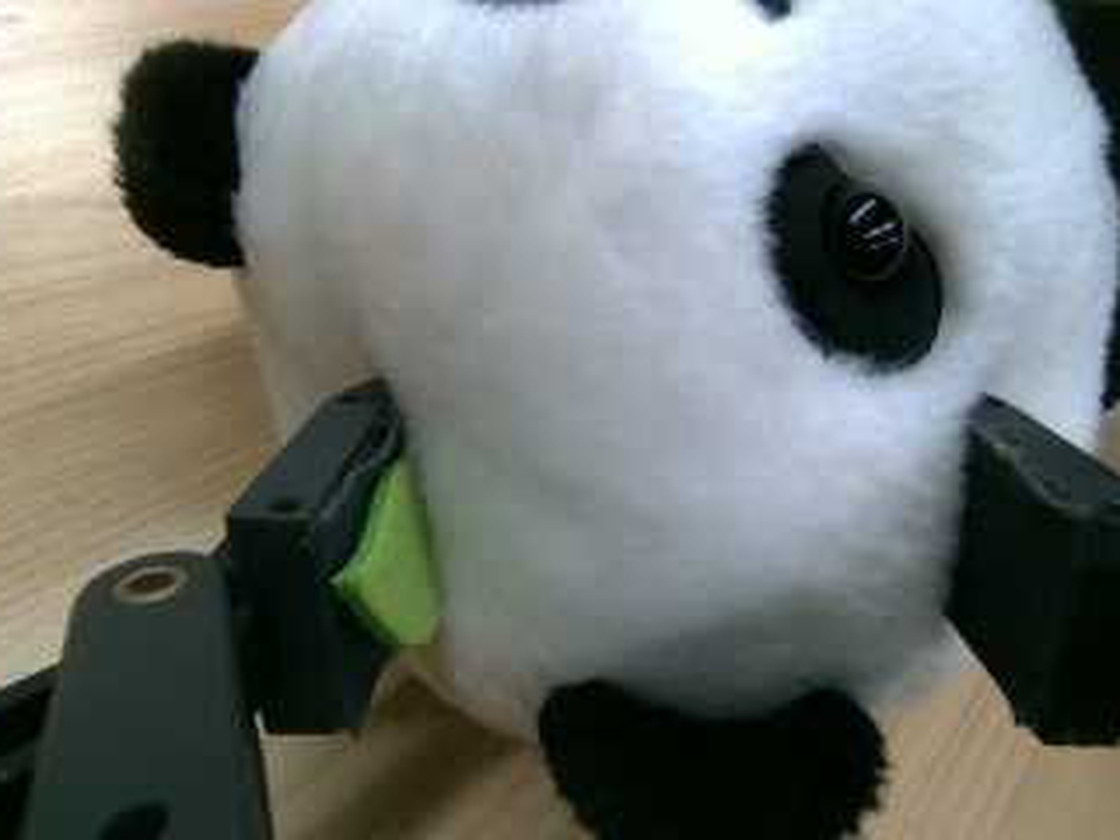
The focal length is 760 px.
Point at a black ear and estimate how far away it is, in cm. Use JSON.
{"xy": [176, 148], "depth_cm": 11.4}
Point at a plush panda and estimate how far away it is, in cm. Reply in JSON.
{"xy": [687, 236], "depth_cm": 8.2}
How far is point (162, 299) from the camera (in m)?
0.149
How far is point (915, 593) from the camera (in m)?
0.082
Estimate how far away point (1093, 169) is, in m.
0.092
